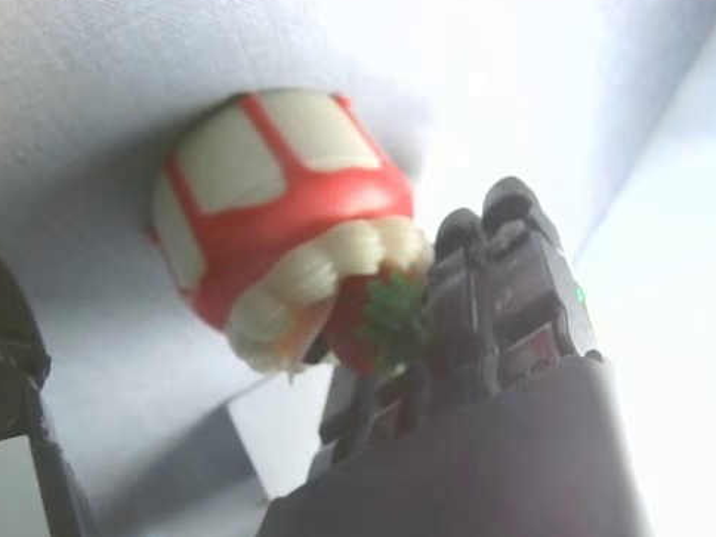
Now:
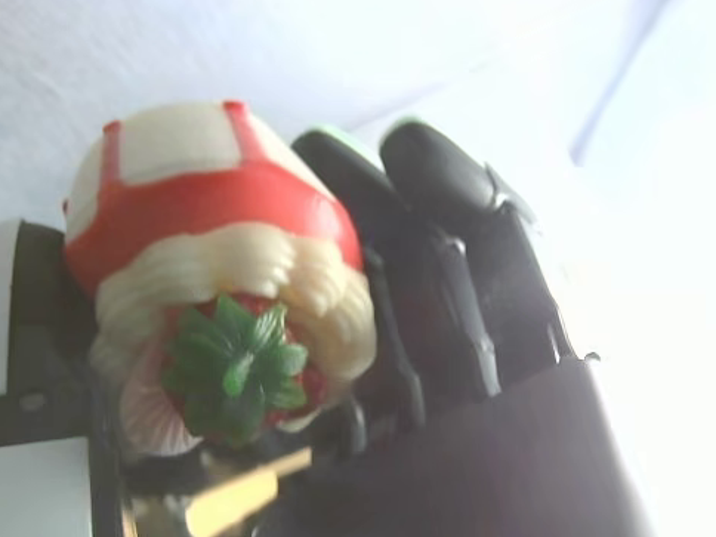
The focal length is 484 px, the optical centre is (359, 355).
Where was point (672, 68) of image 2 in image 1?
[629, 258]
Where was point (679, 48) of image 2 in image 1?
[634, 240]
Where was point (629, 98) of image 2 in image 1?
[587, 279]
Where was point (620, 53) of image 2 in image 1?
[572, 246]
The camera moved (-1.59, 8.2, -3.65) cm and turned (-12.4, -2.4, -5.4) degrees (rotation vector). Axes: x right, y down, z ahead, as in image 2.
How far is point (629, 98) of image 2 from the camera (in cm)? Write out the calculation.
Match in image 1: (587, 279)
Lens distortion: small
Corrected for the turn = (587, 279) rotated by (12.4, 2.4, 5.4) degrees = (638, 188)
Shift in y = 188 - 98 = 90 px
Pixels from centre = 188 - 355 = -167 px
Depth = (focal length · move down - pixels from centre · move ahead) / shift = (484 · 8.2 - (-167) · (-3.65)) / 90 = (3968.8 - 609.55) / 90 = 3359.25 / 90 = 37.3 cm
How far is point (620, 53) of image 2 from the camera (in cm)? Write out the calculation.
Match in image 1: (572, 246)
Lens distortion: small
Corrected for the turn = (572, 246) rotated by (12.4, 2.4, 5.4) degrees = (629, 149)
Shift in y = 149 - 53 = 96 px
Pixels from centre = 149 - 355 = -206 px
Depth = (focal length · move down - pixels from centre · move ahead) / shift = (484 · 8.2 - (-206) · (-3.65)) / 96 = (3968.8 - 751.9) / 96 = 3216.9 / 96 = 33.5 cm
